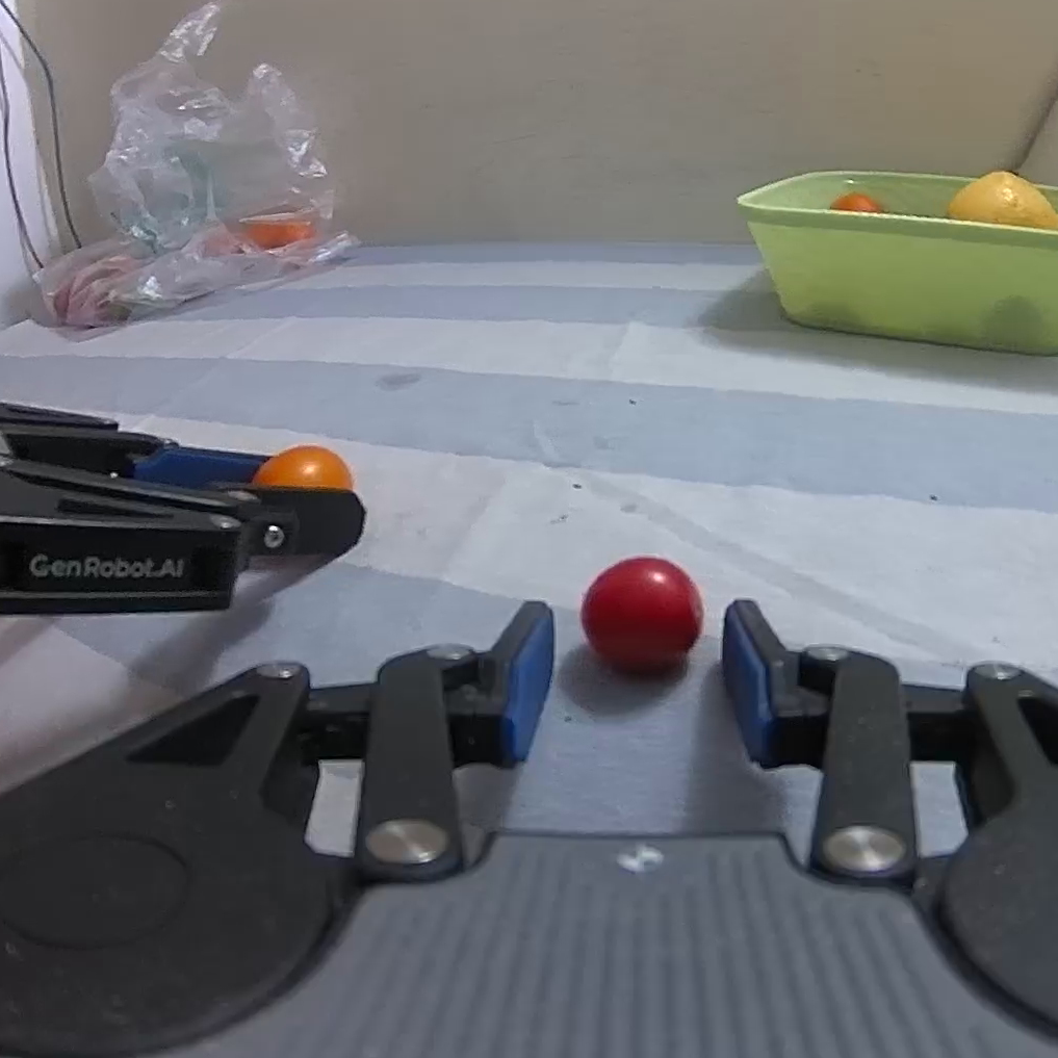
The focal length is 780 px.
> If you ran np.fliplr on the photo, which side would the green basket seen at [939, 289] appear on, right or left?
Left
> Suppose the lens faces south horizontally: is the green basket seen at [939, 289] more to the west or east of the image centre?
West
